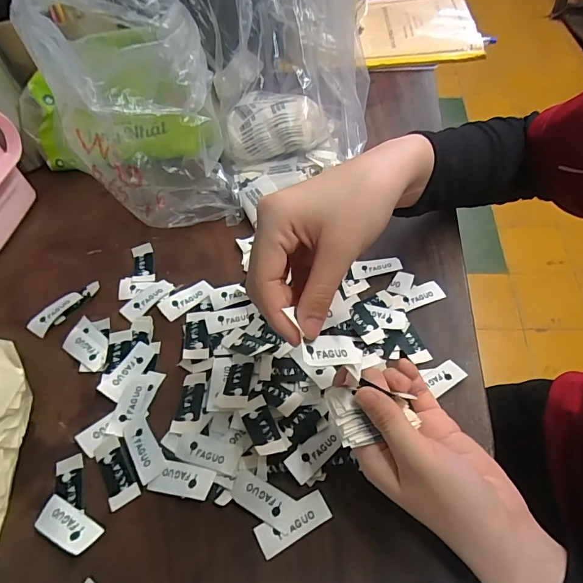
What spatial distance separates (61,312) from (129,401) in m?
0.116

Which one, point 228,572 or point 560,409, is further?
point 560,409

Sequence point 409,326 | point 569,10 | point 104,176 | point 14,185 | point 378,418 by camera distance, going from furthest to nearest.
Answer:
point 569,10
point 14,185
point 104,176
point 409,326
point 378,418

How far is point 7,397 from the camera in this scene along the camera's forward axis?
31.7 cm

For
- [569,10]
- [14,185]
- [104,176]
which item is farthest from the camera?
[569,10]

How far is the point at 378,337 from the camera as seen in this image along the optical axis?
0.332m

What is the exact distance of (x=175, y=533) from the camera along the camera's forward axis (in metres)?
0.279

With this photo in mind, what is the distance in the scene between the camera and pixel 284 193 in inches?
9.28

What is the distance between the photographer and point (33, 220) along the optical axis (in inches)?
18.50

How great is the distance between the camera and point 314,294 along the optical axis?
239mm

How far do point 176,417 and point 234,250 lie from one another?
6.45 inches

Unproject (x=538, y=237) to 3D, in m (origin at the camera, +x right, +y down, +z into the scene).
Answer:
(0.749, -0.165, 1.182)

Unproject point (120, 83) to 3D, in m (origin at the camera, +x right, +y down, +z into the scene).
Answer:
(-0.114, -0.141, 0.293)

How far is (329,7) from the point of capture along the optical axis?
1.749 ft

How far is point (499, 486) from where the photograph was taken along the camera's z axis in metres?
0.241

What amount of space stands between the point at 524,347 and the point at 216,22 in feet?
3.390

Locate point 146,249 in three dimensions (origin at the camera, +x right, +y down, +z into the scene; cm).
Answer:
(-13.8, -4.2, 42.3)

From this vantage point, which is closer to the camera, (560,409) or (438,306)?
(438,306)

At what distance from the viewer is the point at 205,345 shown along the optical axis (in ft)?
1.164

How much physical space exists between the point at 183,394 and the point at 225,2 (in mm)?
402

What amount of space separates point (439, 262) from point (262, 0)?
32.7 centimetres

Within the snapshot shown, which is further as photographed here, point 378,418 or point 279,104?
point 279,104

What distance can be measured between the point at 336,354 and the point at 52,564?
222 mm
